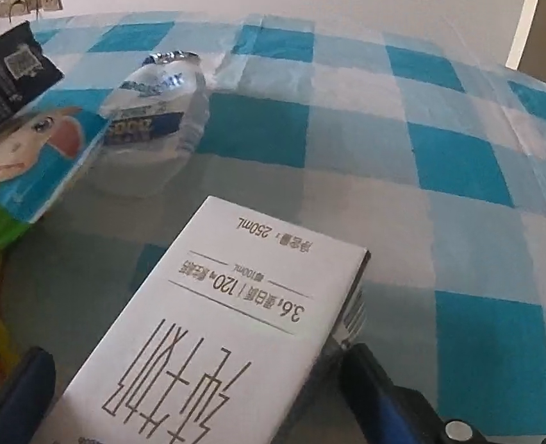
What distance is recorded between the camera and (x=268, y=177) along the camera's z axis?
0.593ft

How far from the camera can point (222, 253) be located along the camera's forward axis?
4.33 inches

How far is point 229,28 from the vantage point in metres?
0.293

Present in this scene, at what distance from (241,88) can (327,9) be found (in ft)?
3.790

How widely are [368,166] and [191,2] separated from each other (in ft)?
4.283

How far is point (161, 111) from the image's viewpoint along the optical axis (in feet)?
0.562

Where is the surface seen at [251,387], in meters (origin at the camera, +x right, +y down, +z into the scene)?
(-0.004, 0.038, 0.086)

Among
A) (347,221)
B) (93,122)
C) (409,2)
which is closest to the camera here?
(93,122)

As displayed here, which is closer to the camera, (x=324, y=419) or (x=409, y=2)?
(x=324, y=419)

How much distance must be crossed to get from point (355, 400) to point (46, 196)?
11.8 centimetres

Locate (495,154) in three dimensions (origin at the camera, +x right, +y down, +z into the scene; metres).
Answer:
(0.138, -0.042, 0.213)

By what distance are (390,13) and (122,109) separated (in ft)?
4.107

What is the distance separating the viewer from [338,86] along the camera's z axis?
24.0 cm

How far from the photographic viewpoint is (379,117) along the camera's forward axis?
221 millimetres

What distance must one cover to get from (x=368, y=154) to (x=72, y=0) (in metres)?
1.543

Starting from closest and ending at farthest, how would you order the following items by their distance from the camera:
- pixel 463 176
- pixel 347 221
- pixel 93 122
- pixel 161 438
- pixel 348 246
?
pixel 161 438
pixel 348 246
pixel 93 122
pixel 347 221
pixel 463 176

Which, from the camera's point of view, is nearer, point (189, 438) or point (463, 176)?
point (189, 438)

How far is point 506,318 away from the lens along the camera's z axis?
0.464 ft

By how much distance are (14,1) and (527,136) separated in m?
1.801

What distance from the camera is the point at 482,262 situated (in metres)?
0.159

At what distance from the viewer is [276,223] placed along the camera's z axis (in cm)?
11.7

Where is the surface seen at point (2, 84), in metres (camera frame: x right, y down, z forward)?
(-0.113, -0.062, 0.133)

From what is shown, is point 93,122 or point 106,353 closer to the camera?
point 106,353
